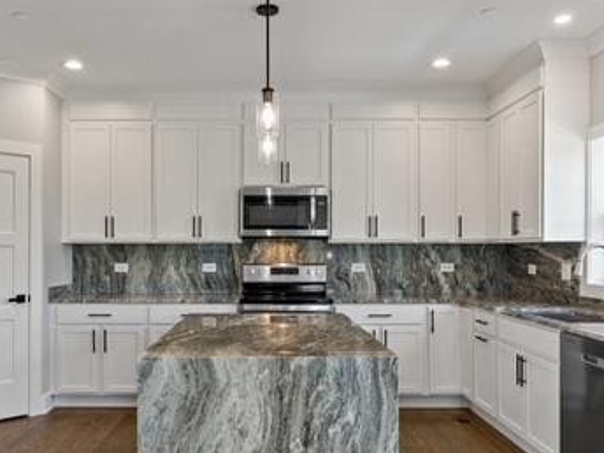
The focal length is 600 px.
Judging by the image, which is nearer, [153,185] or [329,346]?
[329,346]

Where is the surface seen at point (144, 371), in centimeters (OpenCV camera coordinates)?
(-60, 55, 222)

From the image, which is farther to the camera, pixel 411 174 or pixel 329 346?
pixel 411 174

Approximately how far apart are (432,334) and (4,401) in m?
3.36

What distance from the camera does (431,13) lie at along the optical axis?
3.65 metres

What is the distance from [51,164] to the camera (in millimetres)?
4773

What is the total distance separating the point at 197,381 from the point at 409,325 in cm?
292

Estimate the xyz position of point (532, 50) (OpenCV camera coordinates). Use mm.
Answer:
(1573, -1204, 4309)

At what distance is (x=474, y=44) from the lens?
426 centimetres

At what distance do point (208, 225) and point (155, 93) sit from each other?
1.21 meters

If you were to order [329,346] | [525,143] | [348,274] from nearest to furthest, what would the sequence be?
[329,346]
[525,143]
[348,274]

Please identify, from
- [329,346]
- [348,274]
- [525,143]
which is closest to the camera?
[329,346]

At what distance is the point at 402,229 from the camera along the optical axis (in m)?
5.17

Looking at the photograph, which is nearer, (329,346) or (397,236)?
(329,346)

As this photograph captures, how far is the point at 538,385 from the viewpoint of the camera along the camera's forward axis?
3560 mm

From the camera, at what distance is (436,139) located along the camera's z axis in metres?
5.23

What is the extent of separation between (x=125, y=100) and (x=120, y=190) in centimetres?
77

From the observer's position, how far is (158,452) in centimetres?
221

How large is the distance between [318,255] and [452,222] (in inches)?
46.1

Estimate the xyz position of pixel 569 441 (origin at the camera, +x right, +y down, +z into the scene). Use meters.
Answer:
(1.38, 1.12, 3.16)

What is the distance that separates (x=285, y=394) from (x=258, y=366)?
147 mm

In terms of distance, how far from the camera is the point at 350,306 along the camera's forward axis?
15.8 ft

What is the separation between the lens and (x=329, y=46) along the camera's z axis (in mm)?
4170
